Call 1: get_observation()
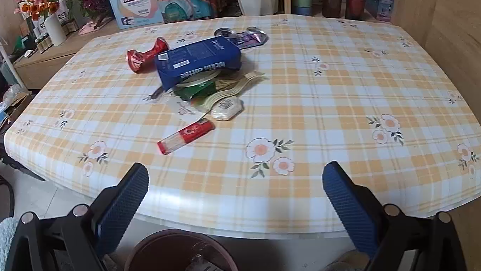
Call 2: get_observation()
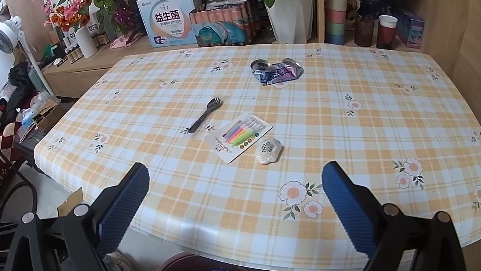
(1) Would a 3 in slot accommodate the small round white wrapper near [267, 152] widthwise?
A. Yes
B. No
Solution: A
